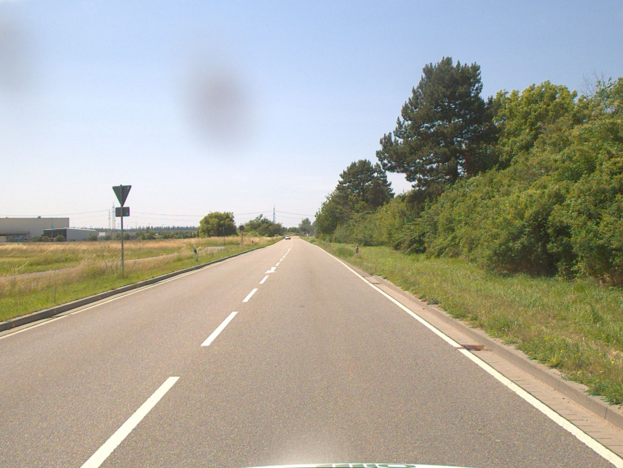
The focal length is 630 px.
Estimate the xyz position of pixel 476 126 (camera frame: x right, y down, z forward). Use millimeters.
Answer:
(12807, -7971, 48516)

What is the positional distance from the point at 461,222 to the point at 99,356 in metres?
25.8

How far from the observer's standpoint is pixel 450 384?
21.4 ft

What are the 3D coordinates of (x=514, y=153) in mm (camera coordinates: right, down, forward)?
(12626, -4751, 38674)

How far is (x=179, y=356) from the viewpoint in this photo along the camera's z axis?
8369 millimetres

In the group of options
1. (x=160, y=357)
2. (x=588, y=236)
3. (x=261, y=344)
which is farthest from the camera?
(x=588, y=236)

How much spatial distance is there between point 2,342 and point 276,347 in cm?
509

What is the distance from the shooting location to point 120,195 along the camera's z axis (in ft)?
76.3

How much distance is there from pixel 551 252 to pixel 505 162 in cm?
2088

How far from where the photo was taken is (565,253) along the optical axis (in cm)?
1845

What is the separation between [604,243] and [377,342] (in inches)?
326

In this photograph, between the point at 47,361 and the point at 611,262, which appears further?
the point at 611,262

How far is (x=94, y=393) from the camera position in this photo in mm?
6416

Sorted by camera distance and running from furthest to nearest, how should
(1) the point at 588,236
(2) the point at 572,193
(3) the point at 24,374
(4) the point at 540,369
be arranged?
(2) the point at 572,193 → (1) the point at 588,236 → (3) the point at 24,374 → (4) the point at 540,369

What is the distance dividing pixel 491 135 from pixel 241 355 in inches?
1458

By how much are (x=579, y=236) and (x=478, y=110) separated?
1152 inches

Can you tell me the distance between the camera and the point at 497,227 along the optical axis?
21.6m

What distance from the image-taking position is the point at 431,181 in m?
41.4

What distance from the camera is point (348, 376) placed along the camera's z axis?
694cm

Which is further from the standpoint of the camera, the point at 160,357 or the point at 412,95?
the point at 412,95

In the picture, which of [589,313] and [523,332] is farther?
[589,313]

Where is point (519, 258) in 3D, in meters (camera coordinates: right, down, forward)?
(6.86, 0.77, 20.53)

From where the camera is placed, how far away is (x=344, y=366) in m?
7.49
